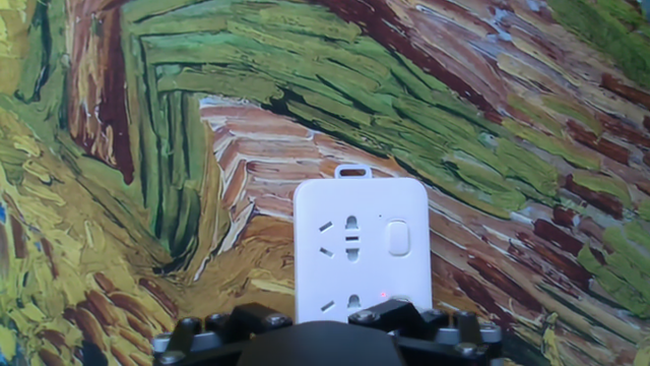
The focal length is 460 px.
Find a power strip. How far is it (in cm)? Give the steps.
Position in the image: (360, 214)
Opposite edges: (294, 244), (428, 241)
Size in the image = sqrt((428 - 294)**2 + (244 - 241)**2) = 134 px
Physical size ~ 7.2 cm
Distance from the camera = focal length * physical size / size in the image = 460 * 7.2 / 134 = 24.7 cm
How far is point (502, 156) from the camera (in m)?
0.282
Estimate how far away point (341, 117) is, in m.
0.270
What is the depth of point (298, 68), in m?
0.267
